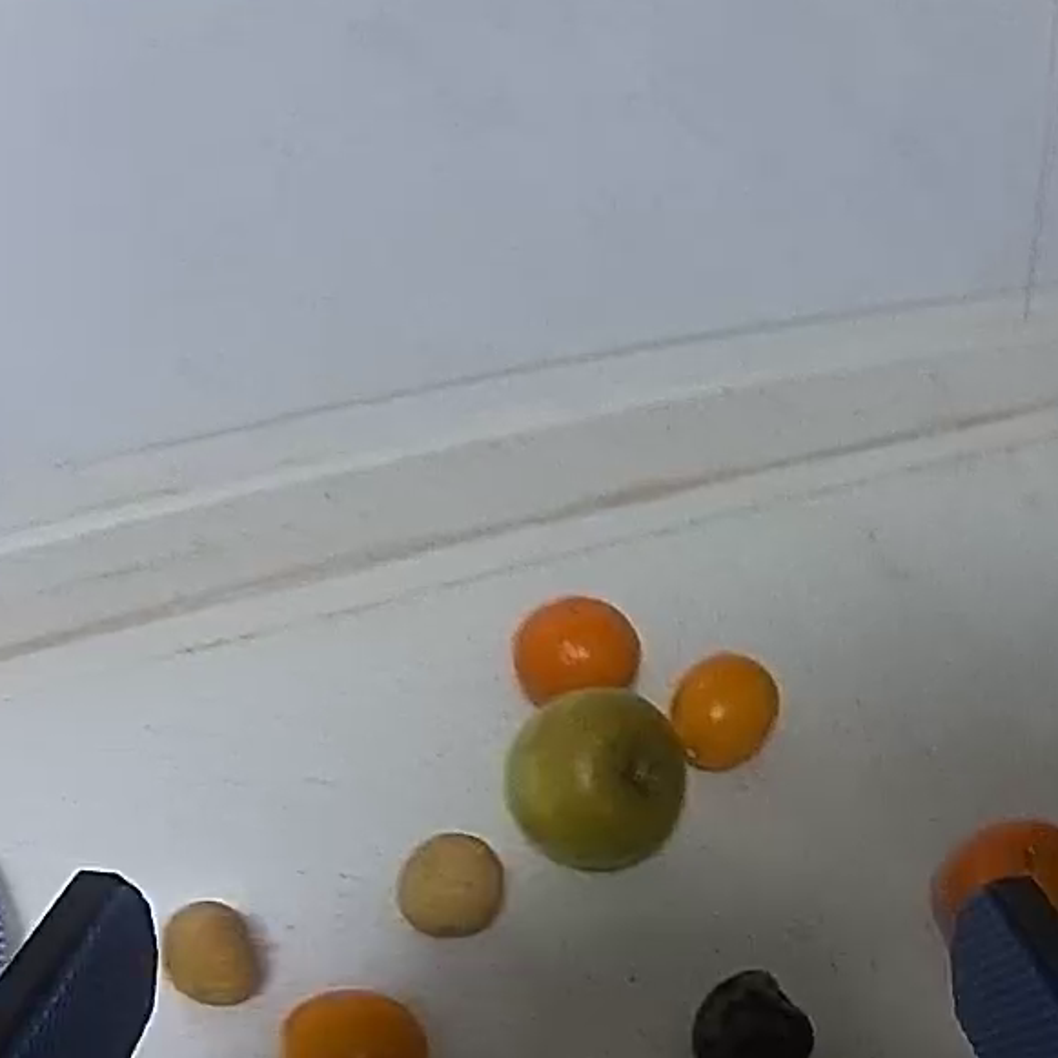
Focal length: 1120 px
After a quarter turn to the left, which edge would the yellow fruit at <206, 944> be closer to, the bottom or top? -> Bottom.
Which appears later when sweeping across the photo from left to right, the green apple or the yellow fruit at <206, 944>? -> The green apple.
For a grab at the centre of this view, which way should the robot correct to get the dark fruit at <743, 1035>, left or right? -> Right.
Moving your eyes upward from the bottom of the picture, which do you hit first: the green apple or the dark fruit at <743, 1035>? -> The dark fruit.
